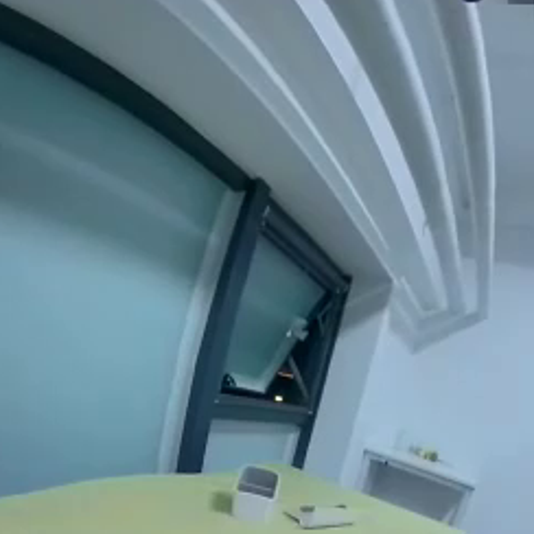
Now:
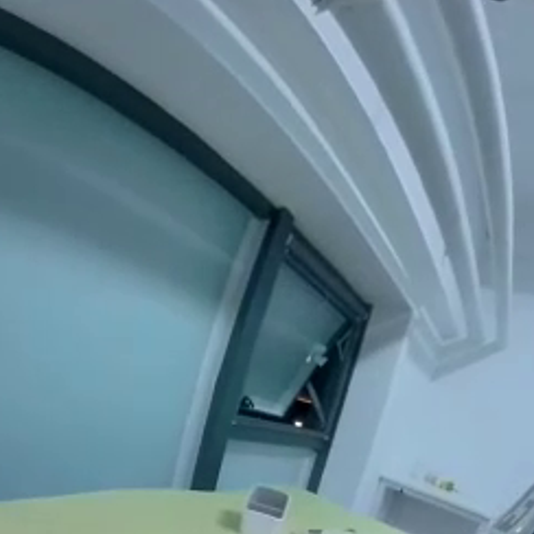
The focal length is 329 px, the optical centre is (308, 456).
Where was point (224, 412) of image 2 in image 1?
[206, 391]
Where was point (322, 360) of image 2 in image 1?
[303, 334]
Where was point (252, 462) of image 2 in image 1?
[236, 441]
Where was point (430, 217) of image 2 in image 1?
[410, 187]
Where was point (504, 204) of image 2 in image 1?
[487, 174]
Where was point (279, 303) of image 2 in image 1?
[257, 277]
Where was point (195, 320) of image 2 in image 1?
[173, 299]
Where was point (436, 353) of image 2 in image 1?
[417, 324]
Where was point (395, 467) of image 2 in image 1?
[378, 439]
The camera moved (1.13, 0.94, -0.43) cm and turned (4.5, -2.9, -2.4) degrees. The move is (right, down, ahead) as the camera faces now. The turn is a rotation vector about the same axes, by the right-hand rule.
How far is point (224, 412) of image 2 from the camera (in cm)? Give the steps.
Match in image 1: (206, 391)
Lens distortion: small
Without the rotation = (206, 391) rotated by (-4.5, 2.9, 2.4) degrees = (227, 414)
Parallax in x = 227 - 224 = 3 px, too small to triangulate
Depth by eye ≈ 125.4 cm
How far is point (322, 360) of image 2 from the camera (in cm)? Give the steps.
Match in image 1: (303, 334)
Lens distortion: small
Without the rotation = (303, 334) rotated by (-4.5, 2.9, 2.4) degrees = (324, 363)
Parallax in y = 363 - 360 = 3 px, too small to triangulate
Depth by eye ≈ 200.3 cm
